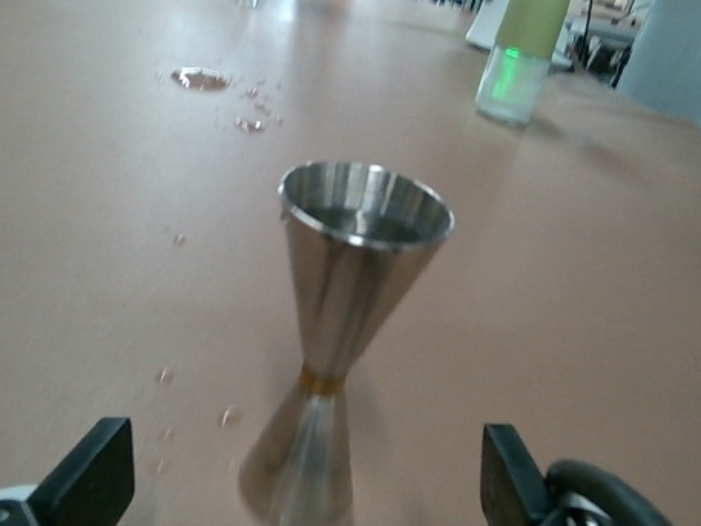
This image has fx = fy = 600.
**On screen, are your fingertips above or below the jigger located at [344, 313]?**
below

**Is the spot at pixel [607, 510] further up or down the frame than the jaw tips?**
down

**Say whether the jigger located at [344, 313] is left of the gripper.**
no

